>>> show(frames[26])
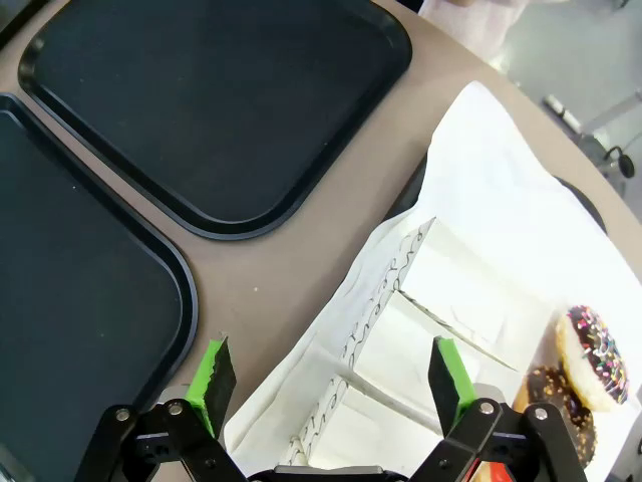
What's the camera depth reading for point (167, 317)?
0.234 m
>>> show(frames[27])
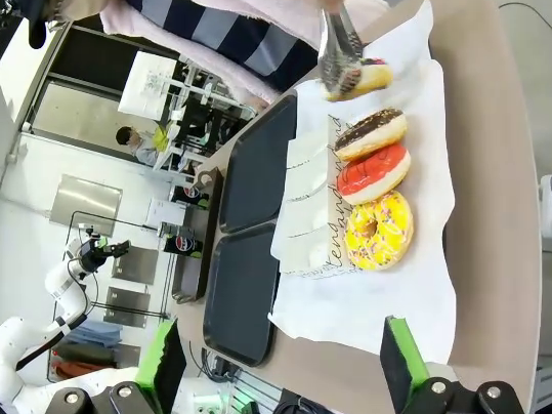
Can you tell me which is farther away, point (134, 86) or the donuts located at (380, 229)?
point (134, 86)
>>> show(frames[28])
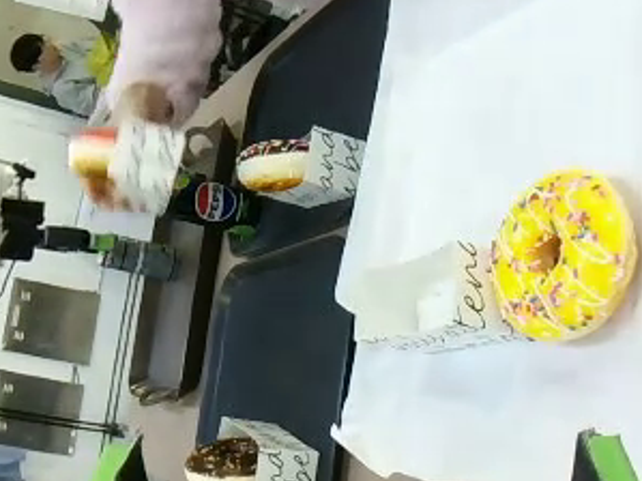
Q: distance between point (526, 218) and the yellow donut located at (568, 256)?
0.038 m
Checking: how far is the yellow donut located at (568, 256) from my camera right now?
0.377 m
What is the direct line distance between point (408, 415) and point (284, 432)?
0.240 m
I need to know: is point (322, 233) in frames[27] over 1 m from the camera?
no
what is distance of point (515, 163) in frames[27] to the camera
0.298 m
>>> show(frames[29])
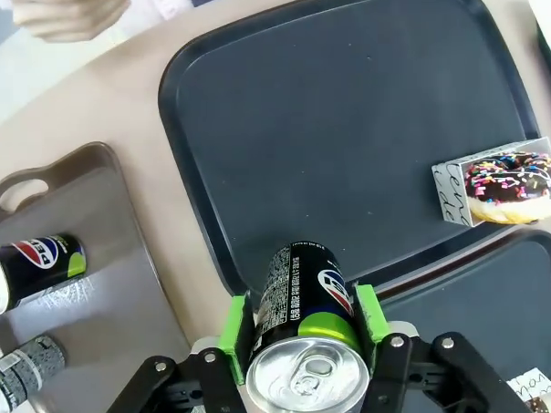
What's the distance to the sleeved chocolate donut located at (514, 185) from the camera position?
0.188 m
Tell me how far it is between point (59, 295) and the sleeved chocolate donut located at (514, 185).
0.433 m
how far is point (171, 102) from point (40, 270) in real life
0.186 m
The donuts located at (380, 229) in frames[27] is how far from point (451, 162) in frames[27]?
0.107 m
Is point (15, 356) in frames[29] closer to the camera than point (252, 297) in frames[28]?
yes
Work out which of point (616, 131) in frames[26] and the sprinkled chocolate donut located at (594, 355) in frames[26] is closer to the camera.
the sprinkled chocolate donut located at (594, 355) in frames[26]
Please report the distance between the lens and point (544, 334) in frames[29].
0.277 m
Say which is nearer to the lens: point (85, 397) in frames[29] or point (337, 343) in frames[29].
point (337, 343) in frames[29]
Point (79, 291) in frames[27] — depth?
1.067 m
